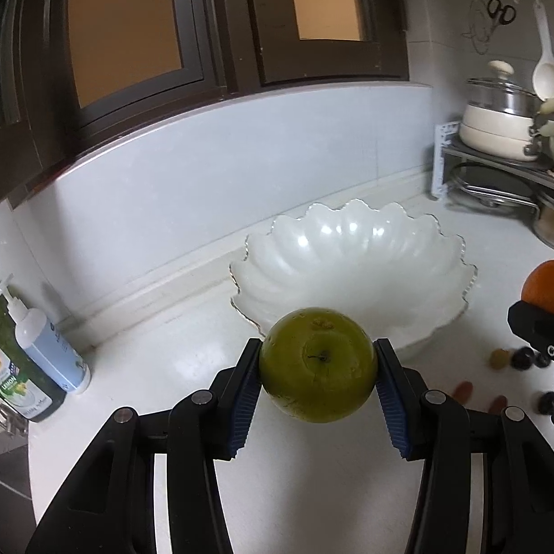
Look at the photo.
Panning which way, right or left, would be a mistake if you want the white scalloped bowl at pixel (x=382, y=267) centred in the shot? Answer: Left
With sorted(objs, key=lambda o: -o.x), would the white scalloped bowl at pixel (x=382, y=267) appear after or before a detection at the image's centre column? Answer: Before
